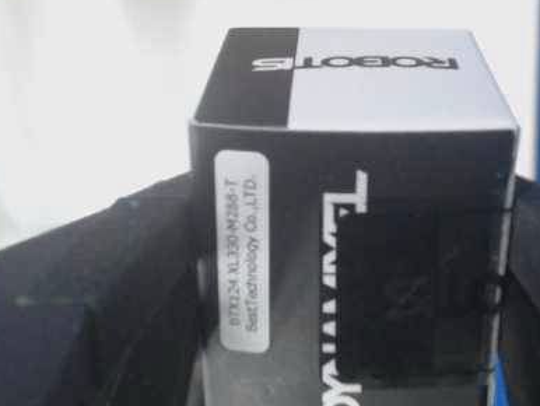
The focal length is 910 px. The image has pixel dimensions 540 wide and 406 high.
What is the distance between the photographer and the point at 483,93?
137 mm

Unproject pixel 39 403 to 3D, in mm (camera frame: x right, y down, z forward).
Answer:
(-21, 18, 85)

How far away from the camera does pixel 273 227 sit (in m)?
0.136

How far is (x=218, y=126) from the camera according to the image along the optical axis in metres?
0.129

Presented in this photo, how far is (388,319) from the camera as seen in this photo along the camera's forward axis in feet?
0.467

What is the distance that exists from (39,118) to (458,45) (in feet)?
1.103

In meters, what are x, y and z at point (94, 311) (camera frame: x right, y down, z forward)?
(-0.019, 0.012, 0.098)

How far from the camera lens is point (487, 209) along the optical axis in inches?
5.08

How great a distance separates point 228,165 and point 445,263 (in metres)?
0.036

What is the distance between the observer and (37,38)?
0.440 metres

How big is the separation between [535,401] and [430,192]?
32 millimetres

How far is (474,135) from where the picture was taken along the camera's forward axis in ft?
0.414

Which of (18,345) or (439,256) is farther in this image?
(439,256)

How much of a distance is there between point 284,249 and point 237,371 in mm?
24

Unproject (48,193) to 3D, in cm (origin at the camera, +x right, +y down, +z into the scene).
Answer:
(-11.6, -0.5, 48.2)

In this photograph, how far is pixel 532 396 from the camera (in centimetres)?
12.1

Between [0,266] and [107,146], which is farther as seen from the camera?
[107,146]

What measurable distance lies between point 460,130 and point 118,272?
2.04 inches

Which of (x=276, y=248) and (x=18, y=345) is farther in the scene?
(x=276, y=248)

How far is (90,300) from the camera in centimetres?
9.8

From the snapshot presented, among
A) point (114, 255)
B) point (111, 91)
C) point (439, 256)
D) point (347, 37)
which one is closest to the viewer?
point (114, 255)

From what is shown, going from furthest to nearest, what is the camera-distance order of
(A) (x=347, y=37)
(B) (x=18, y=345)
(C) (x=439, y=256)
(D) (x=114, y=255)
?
(A) (x=347, y=37), (C) (x=439, y=256), (D) (x=114, y=255), (B) (x=18, y=345)

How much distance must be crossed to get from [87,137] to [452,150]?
357mm
